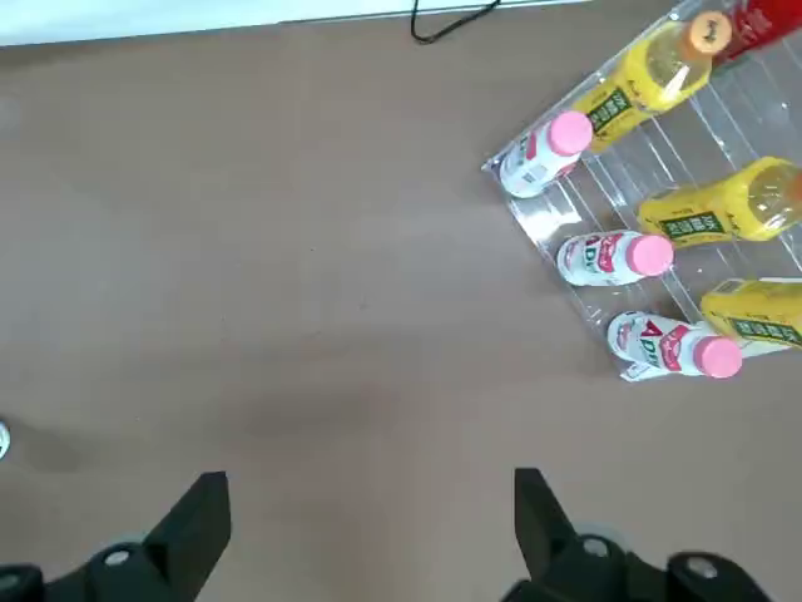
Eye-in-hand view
[request] Reading the picture downward from its upper edge, which comes last, the pink cap seen at column 569, row 131 or the bottle seen at column 624, row 256?
(A) the bottle
(B) the pink cap
[reply] A
[request] If the camera swivels sideways, in which direction, left or right, does the bottle seen at column 624, row 256 get centred before it is lost?
(A) right
(B) left
[reply] A
[request] If arms enter from the left and right edges of the photo and the nearer arm always does the grasp, should the right arm take the pink cap seen at column 569, row 131?
(A) no
(B) yes
[reply] B
[request] Which way should the bottle seen at column 624, row 256 be pushed to move it toward the middle of the photo, right or left?
(A) left
(B) right
[reply] A
